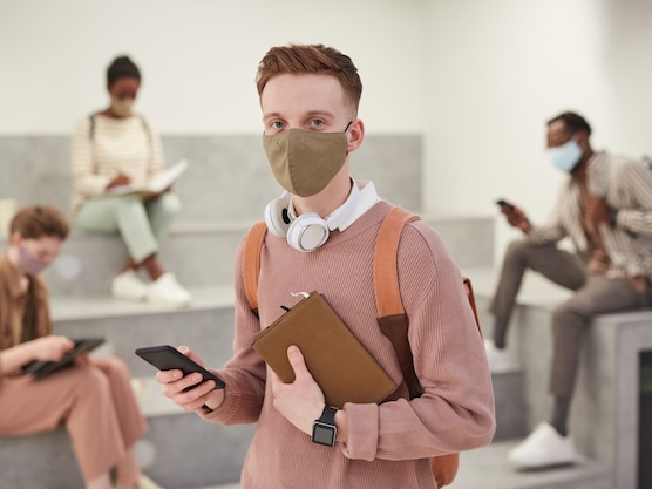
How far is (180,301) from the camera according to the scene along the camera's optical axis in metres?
3.81

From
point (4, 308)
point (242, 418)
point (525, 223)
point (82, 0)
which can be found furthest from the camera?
point (82, 0)

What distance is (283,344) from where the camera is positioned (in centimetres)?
125

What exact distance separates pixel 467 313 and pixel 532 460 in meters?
2.26

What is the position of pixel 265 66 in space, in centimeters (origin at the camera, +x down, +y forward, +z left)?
(-25, 124, 8)

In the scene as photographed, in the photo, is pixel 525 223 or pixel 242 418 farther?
pixel 525 223

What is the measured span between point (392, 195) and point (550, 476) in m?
2.59

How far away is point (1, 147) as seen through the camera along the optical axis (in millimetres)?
4667

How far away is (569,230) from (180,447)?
1764 mm

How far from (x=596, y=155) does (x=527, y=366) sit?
0.93 m

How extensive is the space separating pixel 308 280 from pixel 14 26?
3.96 m

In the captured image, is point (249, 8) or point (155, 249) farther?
point (249, 8)

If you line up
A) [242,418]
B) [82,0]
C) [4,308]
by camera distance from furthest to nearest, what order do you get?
[82,0]
[4,308]
[242,418]

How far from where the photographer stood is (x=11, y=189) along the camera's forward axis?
15.4 ft

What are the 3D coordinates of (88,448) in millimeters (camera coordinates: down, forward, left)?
(660, 2880, 768)

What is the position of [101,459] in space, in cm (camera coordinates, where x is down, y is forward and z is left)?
(69, 288, 73)

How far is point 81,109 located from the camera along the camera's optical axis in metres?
4.85

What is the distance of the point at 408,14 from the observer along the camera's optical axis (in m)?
5.48

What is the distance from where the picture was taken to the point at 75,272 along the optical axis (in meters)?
4.17

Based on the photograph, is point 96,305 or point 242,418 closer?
point 242,418

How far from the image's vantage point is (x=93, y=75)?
486 cm

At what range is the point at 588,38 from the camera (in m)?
4.19

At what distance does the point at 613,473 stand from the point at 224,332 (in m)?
1.64
